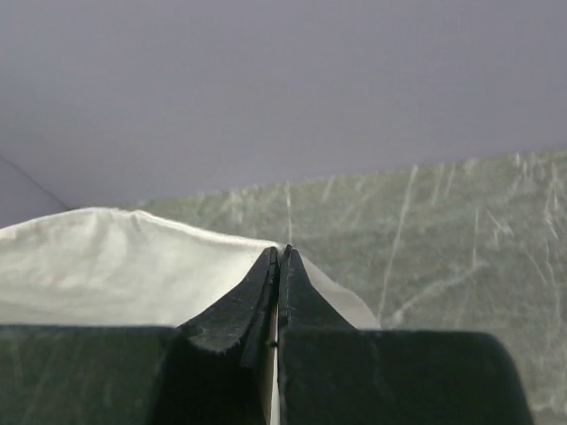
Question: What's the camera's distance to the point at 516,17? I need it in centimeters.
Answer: 45.6

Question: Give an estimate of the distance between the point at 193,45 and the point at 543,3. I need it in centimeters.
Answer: 43.6

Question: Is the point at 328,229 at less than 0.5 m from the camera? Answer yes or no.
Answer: no

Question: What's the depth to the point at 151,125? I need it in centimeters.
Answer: 70.2

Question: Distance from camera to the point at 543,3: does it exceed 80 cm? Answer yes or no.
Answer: no

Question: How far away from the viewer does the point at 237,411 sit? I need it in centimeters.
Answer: 6.2

